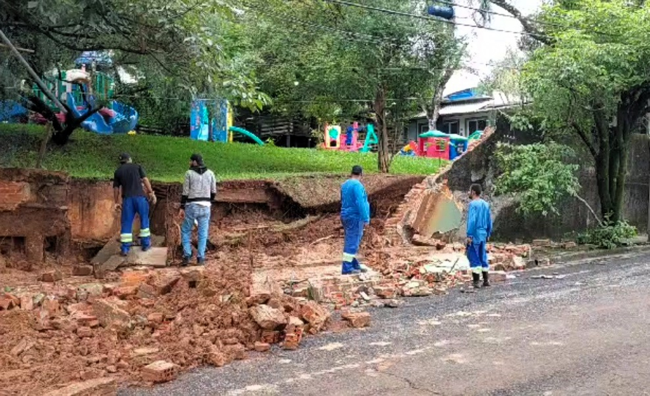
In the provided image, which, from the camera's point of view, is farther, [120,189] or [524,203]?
[524,203]

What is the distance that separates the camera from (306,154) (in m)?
18.6

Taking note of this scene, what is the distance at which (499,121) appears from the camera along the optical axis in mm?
15836

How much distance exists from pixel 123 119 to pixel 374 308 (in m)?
13.1

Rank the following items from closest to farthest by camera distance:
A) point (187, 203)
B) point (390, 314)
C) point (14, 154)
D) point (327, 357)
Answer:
1. point (327, 357)
2. point (390, 314)
3. point (187, 203)
4. point (14, 154)

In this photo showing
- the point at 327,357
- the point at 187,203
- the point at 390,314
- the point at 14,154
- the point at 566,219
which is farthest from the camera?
the point at 566,219

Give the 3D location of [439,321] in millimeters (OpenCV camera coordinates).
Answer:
(1368, 1483, 7660)

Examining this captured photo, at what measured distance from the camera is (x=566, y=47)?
13.8 metres

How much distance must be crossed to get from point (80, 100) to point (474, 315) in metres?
14.7

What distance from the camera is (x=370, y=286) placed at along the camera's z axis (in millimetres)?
9586

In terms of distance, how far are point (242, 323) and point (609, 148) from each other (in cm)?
1266

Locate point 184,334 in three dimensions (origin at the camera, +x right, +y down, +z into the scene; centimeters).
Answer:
(-140, 136, 636)

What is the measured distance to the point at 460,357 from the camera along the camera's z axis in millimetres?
6098

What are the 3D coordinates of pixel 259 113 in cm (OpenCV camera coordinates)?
(-278, -355, 2695)

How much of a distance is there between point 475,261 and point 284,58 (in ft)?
29.7

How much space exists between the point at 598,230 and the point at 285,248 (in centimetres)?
848

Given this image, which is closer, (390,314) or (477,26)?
(390,314)

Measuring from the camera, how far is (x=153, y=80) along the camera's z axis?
11.9 m

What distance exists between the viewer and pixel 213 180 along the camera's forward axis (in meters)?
10.3

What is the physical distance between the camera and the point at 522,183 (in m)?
14.5

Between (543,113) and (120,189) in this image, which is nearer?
(120,189)

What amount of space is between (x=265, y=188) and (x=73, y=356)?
7.58m

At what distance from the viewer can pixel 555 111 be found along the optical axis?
14.5m
